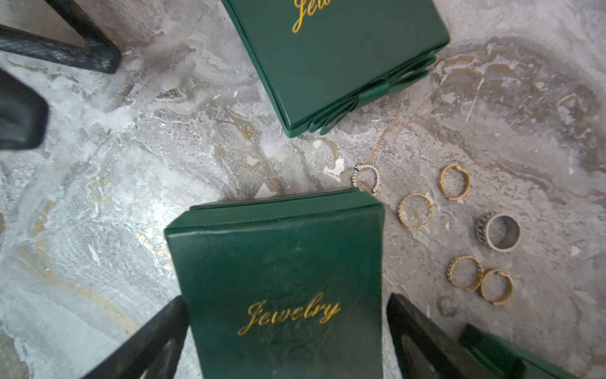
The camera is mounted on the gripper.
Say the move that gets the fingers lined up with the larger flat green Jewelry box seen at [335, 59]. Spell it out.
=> right: two centimetres; up: nine centimetres
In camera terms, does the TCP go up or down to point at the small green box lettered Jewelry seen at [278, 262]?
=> up
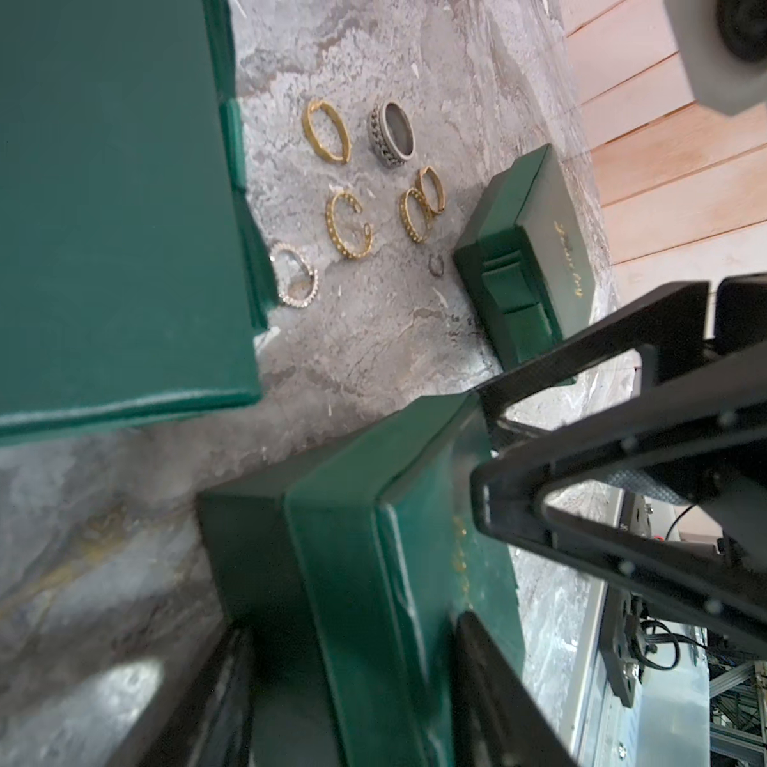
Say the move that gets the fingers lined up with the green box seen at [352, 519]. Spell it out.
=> left: zero centimetres; up: four centimetres
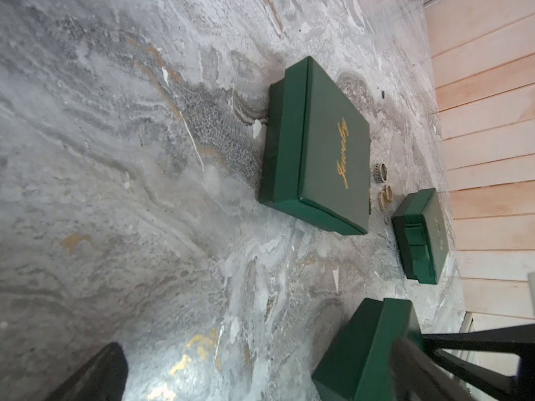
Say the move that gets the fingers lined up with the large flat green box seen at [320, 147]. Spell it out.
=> right: four centimetres; up: four centimetres
